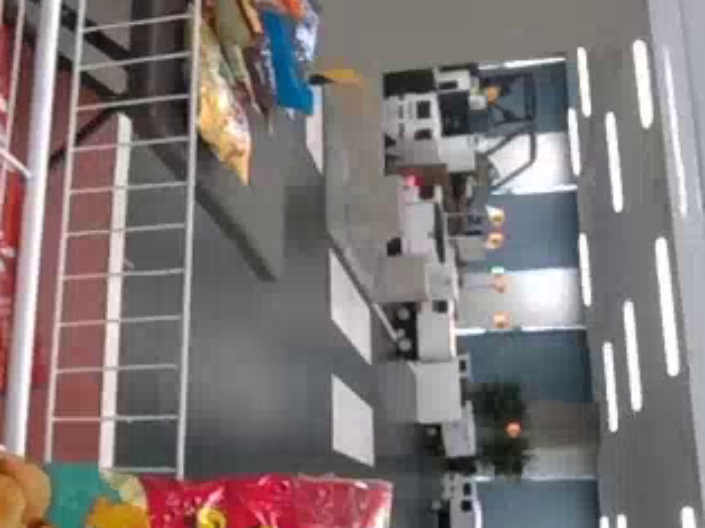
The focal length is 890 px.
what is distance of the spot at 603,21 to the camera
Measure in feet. Approximately 7.6 ft.
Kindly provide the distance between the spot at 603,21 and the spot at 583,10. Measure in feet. Straight line: 0.3 ft.
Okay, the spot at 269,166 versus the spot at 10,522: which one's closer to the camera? It looks like the spot at 10,522 is nearer.
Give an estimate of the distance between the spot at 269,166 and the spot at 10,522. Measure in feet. Estimated: 4.5 ft.
